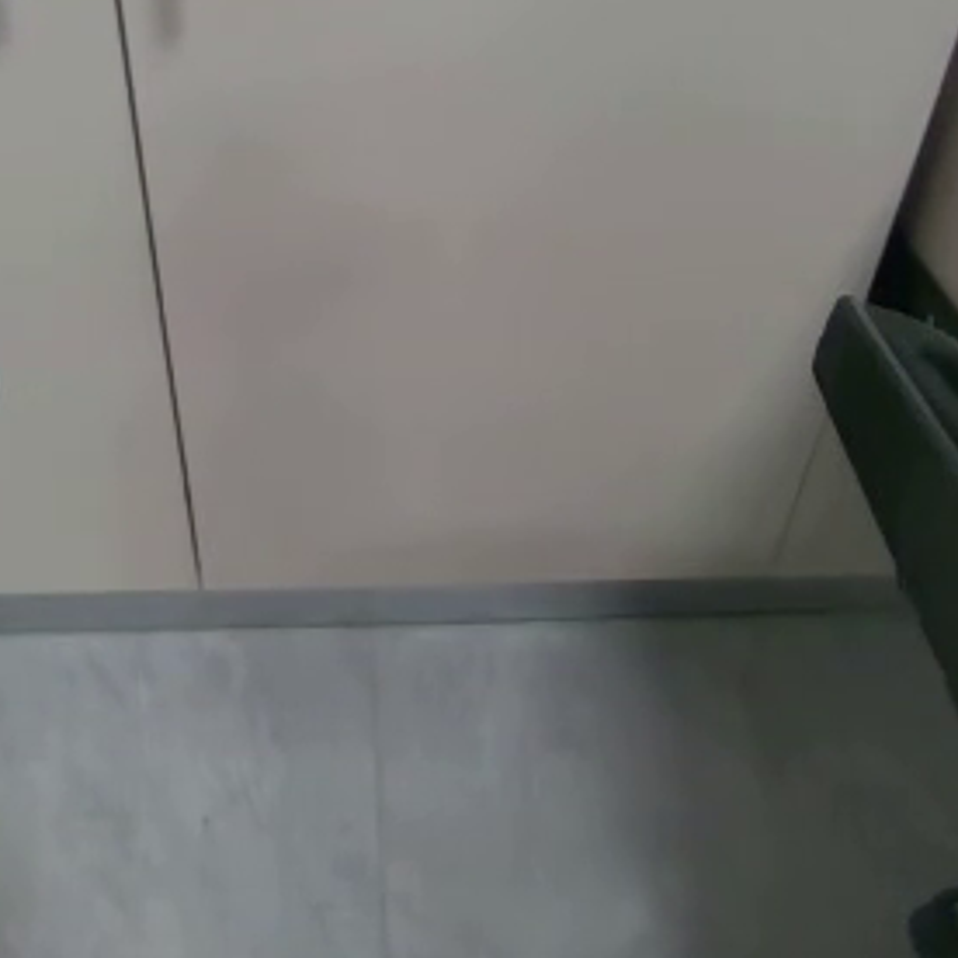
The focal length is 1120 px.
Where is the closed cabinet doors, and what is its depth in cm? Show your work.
Position in the image: (366, 175)
Endpoints: (147, 171), (904, 171)
Apparent size = 904 − 147 = 757 px
Physical size ≈ 40.2 cm
Distance = focal length × physical size ÷ apparent size = 1120 × 40.2 ÷ 757 = 59.5 cm
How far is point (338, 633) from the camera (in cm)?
91.1
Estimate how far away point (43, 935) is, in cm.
72.2
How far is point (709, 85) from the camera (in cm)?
55.9
